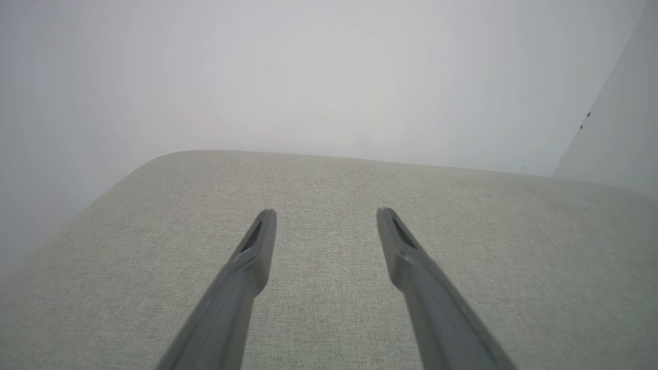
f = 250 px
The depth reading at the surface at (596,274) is 267 millimeters.
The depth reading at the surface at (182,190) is 368 millimeters.
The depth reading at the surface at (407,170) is 463 millimeters.
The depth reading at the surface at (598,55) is 585 millimeters.
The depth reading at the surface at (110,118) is 615 millimeters.
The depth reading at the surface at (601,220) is 365 millimeters.
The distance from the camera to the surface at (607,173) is 761 millimeters.
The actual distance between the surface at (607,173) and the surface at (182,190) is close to 1172 millimeters.
